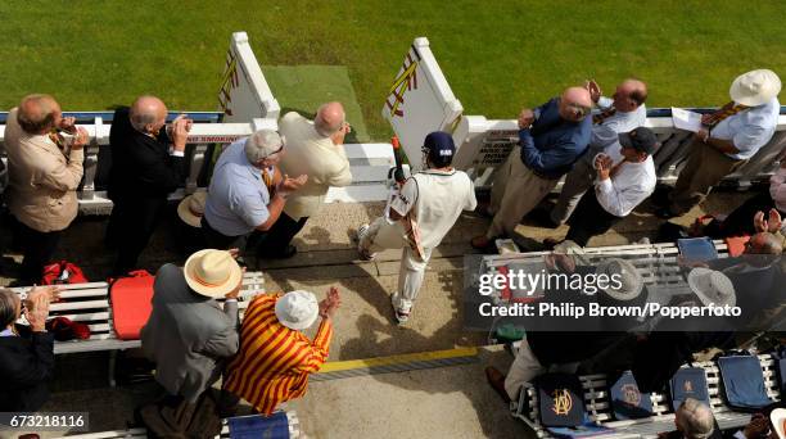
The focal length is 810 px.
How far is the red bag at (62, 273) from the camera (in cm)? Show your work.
Edge pixels: (41, 280), (87, 278)
Physical size ≈ 34.9 cm
Size in pixels = √((87 − 41)² + (280 − 278)²) = 46 px
Depth = focal length × physical size ÷ size in pixels = 810 × 34.9 ÷ 46 = 614.5 cm
